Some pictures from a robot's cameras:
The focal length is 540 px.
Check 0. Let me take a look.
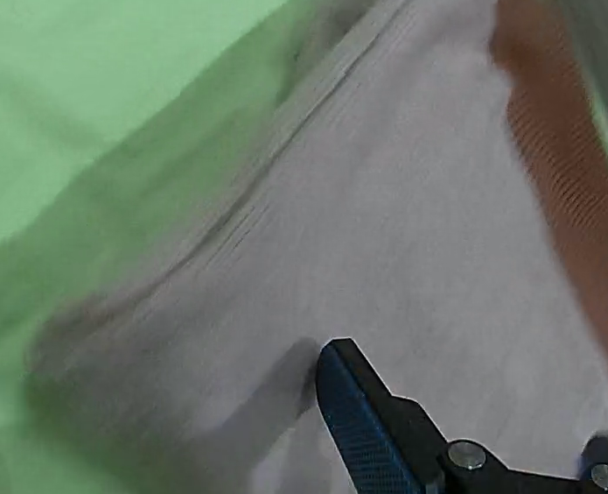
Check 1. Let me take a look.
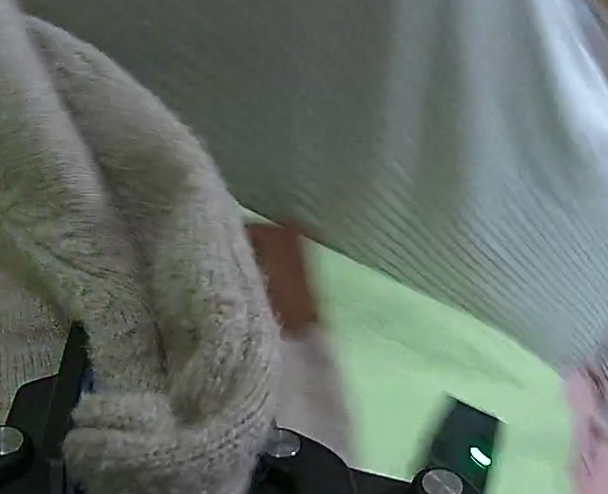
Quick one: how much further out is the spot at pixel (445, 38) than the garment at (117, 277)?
approximately 26cm
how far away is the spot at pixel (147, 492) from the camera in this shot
approximately 7cm
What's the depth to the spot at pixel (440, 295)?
approximately 57cm
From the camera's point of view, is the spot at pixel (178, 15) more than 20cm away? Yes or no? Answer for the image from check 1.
yes
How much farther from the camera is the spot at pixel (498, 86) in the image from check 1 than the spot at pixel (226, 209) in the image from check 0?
30cm
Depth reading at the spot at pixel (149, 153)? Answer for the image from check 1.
approximately 11cm
